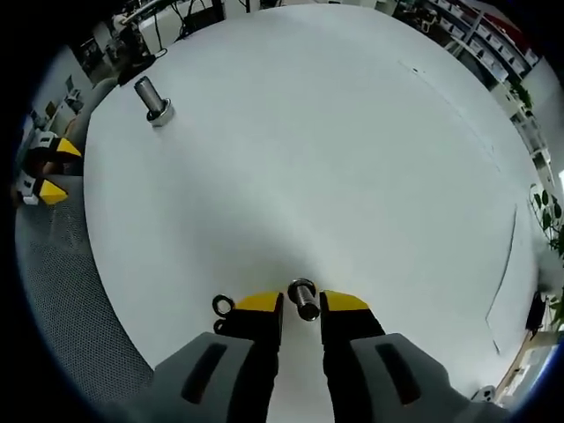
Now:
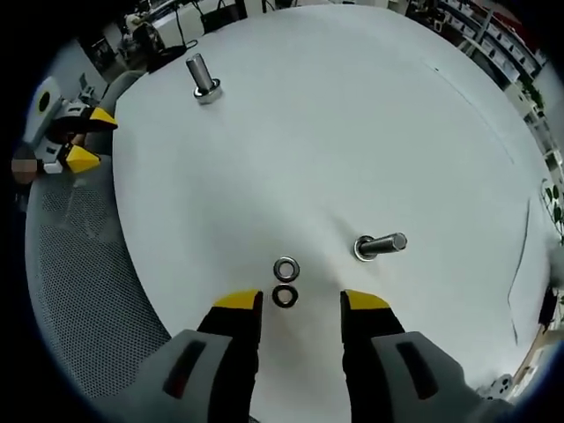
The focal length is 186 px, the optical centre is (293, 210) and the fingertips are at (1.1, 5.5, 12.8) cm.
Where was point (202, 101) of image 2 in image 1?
[155, 124]
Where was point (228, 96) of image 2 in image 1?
[181, 115]
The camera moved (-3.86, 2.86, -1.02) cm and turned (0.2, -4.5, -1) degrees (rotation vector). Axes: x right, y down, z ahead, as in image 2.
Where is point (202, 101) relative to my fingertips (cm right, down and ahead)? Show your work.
Same point in image 1: (155, 124)
Lens distortion: too large to triangulate
Depth ≈ 18.3 cm
Right of the camera ≈ -11.4 cm
Down from the camera ≈ -13.6 cm
Offset = (right, down, depth) - fingertips = (-11.4, -13.6, 18.3) - (1.1, 5.5, 12.8) = (-12.5, -19.1, 5.5) cm
Between the fingers? no
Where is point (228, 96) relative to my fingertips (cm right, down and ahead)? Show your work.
Same point in image 1: (181, 115)
Lens distortion: too large to triangulate
Depth ≈ 19.0 cm
Right of the camera ≈ -8.0 cm
Down from the camera ≈ -14.3 cm
Offset = (right, down, depth) - fingertips = (-8.0, -14.3, 19.0) - (1.1, 5.5, 12.8) = (-9.1, -19.8, 6.2) cm
Between the fingers? no
